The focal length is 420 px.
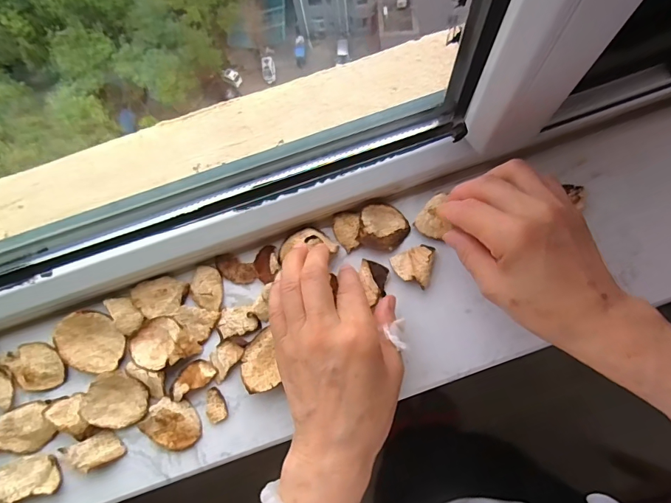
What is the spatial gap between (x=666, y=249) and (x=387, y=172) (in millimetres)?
235

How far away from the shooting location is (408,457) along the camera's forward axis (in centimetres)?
99.1

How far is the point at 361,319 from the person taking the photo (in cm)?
26.1

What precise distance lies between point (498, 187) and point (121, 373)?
30.9 centimetres

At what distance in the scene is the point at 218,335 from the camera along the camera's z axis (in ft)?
1.122

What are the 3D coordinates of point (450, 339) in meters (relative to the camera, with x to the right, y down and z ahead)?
(0.091, 0.070, 0.325)

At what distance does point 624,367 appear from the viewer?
227 millimetres

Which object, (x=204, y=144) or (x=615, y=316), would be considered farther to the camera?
(x=204, y=144)

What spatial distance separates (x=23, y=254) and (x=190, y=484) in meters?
1.168

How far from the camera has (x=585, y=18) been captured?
19.7cm

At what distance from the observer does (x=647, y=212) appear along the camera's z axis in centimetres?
33.3

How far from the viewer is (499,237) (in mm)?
238

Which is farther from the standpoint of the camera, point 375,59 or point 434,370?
point 375,59

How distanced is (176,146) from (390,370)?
30.6 centimetres

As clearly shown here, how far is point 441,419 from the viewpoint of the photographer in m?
1.093

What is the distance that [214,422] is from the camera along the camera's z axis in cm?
32.5

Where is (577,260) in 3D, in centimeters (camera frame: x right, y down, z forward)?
(14.1, 0.5, 23.6)

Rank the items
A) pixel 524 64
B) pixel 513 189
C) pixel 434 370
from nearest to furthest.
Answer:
pixel 524 64 < pixel 513 189 < pixel 434 370

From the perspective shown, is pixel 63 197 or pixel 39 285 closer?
pixel 39 285

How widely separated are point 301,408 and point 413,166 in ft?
0.655

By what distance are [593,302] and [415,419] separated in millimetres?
973

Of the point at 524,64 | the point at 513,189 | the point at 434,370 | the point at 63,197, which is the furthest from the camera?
the point at 63,197

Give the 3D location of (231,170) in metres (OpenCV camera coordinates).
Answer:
(-0.086, -0.068, 0.351)
